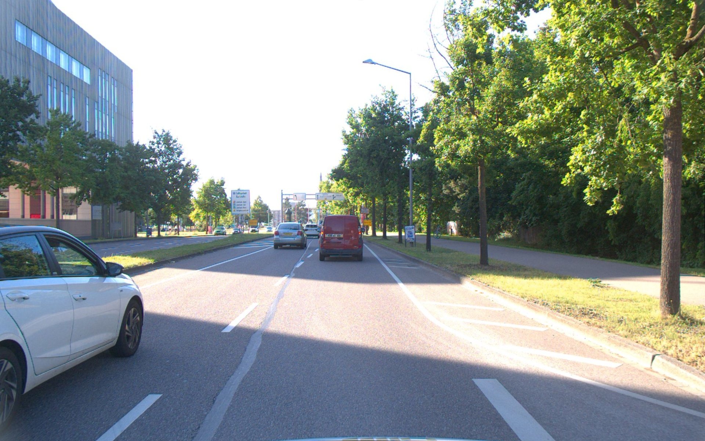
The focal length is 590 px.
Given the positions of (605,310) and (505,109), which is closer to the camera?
(605,310)

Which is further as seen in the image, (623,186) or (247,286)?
(247,286)

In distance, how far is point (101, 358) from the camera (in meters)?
5.76

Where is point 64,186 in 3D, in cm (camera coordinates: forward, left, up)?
(4638, 2296, 228)

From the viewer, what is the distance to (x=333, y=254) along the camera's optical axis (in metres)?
22.8

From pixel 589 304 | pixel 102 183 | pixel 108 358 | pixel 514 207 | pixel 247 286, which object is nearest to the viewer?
pixel 108 358

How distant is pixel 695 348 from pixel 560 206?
22.7m

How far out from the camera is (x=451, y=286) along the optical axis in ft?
48.0

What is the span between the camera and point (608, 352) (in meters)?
7.18

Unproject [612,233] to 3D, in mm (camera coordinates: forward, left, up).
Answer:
(23035, -9865, -596)

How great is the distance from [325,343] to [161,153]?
7230 cm

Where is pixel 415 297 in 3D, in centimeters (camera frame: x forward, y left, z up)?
(1231, -118, -159)

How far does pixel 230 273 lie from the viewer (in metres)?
17.7

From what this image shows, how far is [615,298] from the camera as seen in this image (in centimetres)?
1165

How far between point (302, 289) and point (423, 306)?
3.56 metres

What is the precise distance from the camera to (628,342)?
281 inches

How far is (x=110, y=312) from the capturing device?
6.04m

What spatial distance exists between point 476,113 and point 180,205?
6615 centimetres

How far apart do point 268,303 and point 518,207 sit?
87.3 feet

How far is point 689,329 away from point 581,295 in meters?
3.93

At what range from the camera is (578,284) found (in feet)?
46.1

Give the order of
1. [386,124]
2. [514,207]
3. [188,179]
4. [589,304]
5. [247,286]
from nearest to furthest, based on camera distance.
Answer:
[589,304]
[247,286]
[514,207]
[386,124]
[188,179]

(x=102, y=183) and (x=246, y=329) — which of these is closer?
(x=246, y=329)
